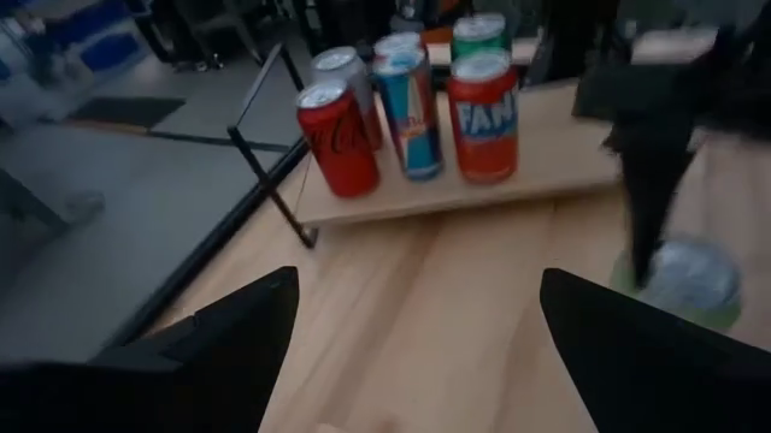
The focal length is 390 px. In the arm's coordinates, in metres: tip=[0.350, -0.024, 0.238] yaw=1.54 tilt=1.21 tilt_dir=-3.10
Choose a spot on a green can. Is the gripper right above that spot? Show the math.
Green can: pixel (480, 29)
Spot straight below the gripper: below the image
Gap right in the image ≈ 0.079 m
Gap up in the image ≈ 0.371 m
Image right, in the arm's axes = (cos(yaw), sin(yaw)) = (cos(1.54), sin(1.54)) = (0.031, 1.000)
Image up, in the arm's axes = (-sin(yaw), cos(yaw)) = (-1.000, 0.031)
Move = gap right × image right + gap up × image up = 0.079 × (0.031, 1.000) + 0.371 × (-1.000, 0.031) = (-0.369, 0.091) m
Target = tip + move = (0.350, -0.024) + (-0.369, 0.091) = (-0.019, 0.067) m
Length of the move = √((-0.369)² + 0.091²) = 0.380 m
Lined up (within 0.02 m)? 0.380 ≥ 0.02, so no
